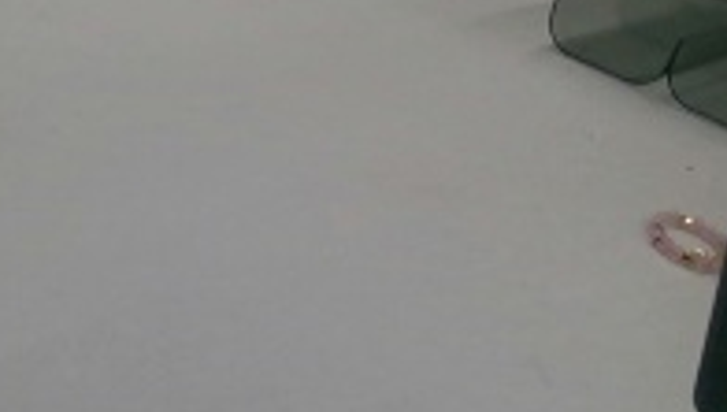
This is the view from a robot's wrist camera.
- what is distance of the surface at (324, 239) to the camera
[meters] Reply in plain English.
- The distance from the camera to the surface at (324, 239) is 0.24 m.
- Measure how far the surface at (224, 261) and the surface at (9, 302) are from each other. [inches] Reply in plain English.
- Measured point to point, the surface at (224, 261) and the surface at (9, 302) are 2 in apart.
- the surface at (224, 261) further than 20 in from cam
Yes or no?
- no
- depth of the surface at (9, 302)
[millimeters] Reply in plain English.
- The estimated depth of the surface at (9, 302) from the camera is 183 mm.
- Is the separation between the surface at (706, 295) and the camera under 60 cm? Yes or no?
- yes
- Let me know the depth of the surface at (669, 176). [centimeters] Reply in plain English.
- The z-distance from the camera to the surface at (669, 176) is 31 cm.
